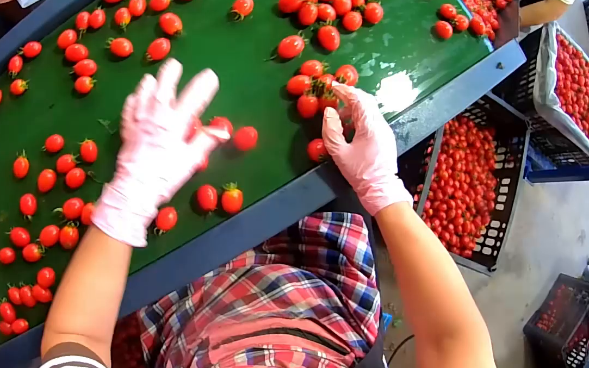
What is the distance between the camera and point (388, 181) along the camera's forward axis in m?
0.375

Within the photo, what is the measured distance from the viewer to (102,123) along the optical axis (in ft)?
1.312

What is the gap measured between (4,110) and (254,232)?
0.441m

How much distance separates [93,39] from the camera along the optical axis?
1.318ft

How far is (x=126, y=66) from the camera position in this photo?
0.409 m

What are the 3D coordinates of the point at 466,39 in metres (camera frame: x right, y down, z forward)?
(0.303, -0.236, 0.474)

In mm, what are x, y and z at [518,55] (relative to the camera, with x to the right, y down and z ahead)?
(403, -214, 454)

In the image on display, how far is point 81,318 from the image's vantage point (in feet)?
0.860

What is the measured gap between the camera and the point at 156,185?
0.322 m

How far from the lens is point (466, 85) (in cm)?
45.1

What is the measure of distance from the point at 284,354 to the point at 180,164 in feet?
0.796

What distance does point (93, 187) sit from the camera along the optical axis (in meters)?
0.395

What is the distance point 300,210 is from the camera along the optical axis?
0.402m

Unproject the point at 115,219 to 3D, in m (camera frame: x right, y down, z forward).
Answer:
(-0.176, 0.036, 0.297)

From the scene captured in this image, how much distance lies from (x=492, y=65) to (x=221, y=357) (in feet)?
1.896
